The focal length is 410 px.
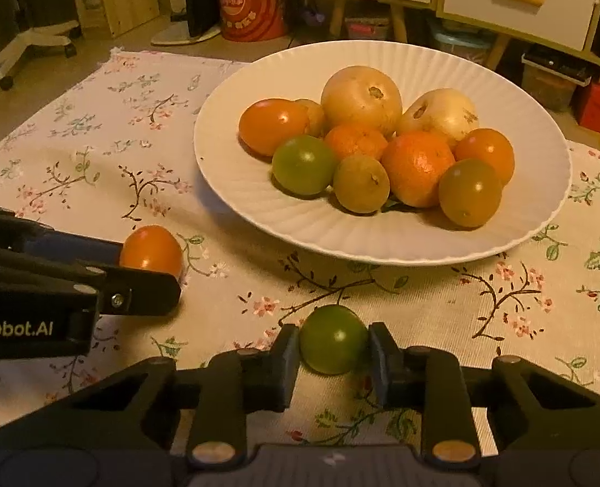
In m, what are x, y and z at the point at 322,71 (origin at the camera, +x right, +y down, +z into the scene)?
(0.015, -0.121, 0.269)

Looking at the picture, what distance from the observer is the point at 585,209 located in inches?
8.10

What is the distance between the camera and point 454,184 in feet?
0.539

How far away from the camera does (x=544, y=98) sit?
872mm

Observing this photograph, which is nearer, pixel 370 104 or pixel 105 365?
pixel 105 365

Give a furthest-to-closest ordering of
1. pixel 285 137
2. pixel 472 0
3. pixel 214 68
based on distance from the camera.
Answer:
pixel 472 0 → pixel 214 68 → pixel 285 137

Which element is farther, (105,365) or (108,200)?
(108,200)

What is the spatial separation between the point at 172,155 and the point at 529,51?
37.49 inches

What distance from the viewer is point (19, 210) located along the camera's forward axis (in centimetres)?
23.6

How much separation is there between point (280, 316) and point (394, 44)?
22.1 centimetres

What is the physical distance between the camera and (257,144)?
0.205 metres

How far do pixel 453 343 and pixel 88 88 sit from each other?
39.3 centimetres

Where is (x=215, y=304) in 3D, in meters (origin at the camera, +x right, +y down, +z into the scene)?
(-0.040, 0.028, 0.187)

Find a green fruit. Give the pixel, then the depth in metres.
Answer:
(333, 338), 0.151 metres

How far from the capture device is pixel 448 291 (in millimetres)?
173

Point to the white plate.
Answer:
(248, 191)

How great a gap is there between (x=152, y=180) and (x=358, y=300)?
0.137 meters

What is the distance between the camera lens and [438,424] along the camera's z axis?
0.206ft

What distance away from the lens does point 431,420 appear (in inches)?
2.55
